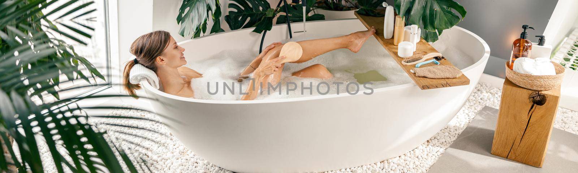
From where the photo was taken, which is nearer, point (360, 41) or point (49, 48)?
point (49, 48)

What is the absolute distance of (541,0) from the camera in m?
2.83

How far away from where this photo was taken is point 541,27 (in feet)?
9.48

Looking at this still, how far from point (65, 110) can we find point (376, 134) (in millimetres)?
1495

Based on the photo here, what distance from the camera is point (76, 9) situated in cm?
88

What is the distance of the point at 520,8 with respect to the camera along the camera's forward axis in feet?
9.70

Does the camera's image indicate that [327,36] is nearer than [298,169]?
No

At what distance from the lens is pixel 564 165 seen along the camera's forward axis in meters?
2.17

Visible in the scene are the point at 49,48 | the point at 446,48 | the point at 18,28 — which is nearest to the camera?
the point at 49,48

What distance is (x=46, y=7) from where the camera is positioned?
0.92 metres

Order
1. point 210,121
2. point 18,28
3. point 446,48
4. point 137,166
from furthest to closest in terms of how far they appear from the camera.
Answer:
point 446,48, point 137,166, point 210,121, point 18,28

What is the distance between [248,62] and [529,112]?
168 centimetres

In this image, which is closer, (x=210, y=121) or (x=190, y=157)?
(x=210, y=121)

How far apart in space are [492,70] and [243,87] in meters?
2.15

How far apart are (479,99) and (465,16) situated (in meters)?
0.77

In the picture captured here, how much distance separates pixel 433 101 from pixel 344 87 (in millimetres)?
598

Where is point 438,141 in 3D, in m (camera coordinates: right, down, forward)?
(0.91, 0.34, 2.44)

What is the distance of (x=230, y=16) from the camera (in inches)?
112

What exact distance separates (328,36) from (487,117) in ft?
4.09

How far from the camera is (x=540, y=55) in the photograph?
80.0 inches

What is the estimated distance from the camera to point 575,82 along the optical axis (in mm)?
2793

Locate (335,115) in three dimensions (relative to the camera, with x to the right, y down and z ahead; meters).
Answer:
(0.21, 0.13, 1.78)

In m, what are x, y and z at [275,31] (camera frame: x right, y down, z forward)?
(-0.09, -0.39, 2.83)
